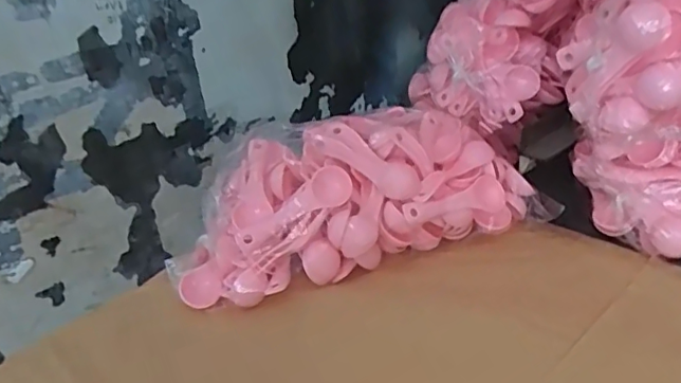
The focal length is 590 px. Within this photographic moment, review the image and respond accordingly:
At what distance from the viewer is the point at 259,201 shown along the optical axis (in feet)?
1.760

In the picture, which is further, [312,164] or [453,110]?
[453,110]

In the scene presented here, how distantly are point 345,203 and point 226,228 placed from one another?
0.107 metres

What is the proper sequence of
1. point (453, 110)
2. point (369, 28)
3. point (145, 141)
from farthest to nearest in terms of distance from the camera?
1. point (369, 28)
2. point (145, 141)
3. point (453, 110)

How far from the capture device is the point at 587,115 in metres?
0.485

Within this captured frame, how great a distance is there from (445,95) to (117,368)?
1.420 ft

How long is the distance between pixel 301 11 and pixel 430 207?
2.674 ft

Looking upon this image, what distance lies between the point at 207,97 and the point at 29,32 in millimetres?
310

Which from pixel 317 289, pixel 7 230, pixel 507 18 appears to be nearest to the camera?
pixel 317 289

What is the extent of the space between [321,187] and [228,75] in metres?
0.680

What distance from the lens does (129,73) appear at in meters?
1.002

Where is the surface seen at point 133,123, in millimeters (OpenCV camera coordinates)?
(-356, -117, 1023)

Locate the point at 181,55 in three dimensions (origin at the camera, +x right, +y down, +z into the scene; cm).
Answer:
(-28.2, -24.1, 105.4)

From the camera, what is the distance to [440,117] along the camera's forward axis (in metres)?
0.624

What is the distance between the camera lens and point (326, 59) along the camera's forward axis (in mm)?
1295

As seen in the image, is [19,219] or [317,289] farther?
[19,219]

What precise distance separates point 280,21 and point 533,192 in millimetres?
752

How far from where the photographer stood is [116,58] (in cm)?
97.3

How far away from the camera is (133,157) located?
103.8 cm

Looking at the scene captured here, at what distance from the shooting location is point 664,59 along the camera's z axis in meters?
0.461

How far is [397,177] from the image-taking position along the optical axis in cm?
53.7

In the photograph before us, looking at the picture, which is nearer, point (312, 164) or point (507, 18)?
point (312, 164)

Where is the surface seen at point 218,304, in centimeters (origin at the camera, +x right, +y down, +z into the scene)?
(-10.6, 9.8, 51.8)
